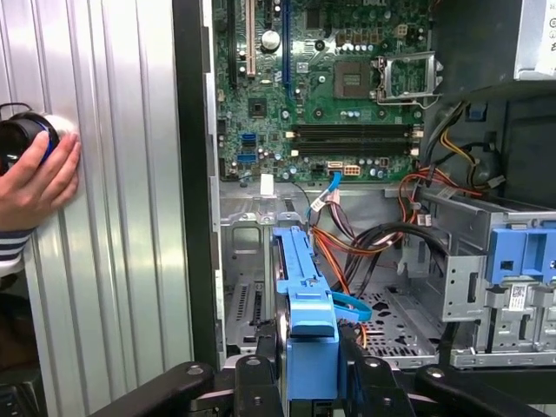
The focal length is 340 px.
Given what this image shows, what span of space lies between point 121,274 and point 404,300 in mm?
372

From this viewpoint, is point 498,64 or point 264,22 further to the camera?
point 264,22

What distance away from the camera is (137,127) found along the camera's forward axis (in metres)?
0.422

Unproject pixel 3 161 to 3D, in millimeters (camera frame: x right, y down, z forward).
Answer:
(-308, -58, 380)

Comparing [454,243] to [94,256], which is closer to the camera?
[454,243]

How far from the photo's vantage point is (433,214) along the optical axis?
0.389 meters

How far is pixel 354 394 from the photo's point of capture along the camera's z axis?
0.108 meters

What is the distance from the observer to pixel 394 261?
1.512 feet

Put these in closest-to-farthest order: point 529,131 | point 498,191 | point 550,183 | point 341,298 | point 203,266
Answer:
point 203,266
point 341,298
point 550,183
point 529,131
point 498,191

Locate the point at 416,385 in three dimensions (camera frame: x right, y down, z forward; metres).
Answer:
(0.043, 0.053, 0.104)

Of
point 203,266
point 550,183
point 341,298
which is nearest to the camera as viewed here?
point 203,266

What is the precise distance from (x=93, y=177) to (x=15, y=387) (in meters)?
0.460

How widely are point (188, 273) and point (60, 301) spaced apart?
0.292 meters

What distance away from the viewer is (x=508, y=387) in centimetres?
30.7

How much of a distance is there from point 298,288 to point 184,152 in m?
0.150

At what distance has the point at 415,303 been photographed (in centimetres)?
43.1

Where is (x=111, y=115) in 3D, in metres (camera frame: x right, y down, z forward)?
(-0.204, -0.119, 0.419)

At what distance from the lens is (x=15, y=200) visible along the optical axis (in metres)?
0.378

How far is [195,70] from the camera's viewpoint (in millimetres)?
247

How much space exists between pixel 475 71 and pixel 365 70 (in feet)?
0.393

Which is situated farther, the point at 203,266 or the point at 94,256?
the point at 94,256

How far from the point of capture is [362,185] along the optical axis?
435mm

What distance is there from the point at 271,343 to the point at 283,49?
35.0cm
